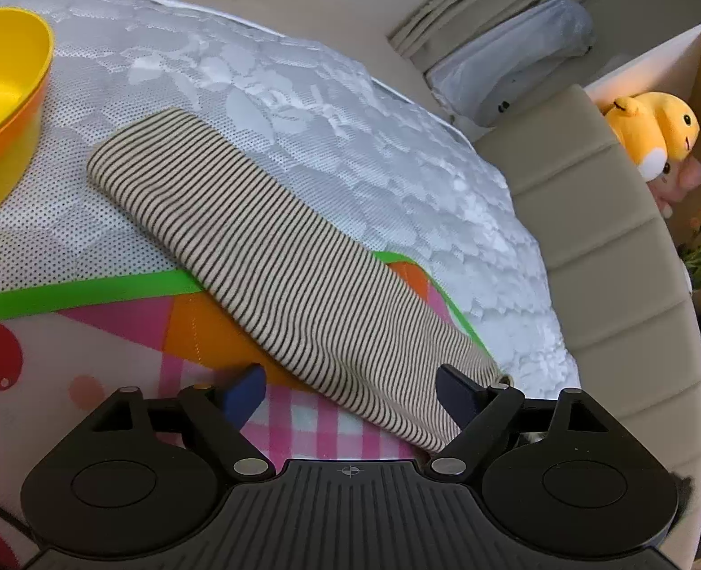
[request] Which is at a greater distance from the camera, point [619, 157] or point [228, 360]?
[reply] point [619, 157]
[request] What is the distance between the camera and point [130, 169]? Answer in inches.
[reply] 4.8 inches
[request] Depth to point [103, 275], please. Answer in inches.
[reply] 4.5 inches
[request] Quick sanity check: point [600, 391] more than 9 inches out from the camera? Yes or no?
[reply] yes
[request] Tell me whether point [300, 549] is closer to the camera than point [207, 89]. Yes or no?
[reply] yes
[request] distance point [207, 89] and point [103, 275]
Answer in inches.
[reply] 6.2 inches
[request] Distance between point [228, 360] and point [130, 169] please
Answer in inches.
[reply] 3.9 inches
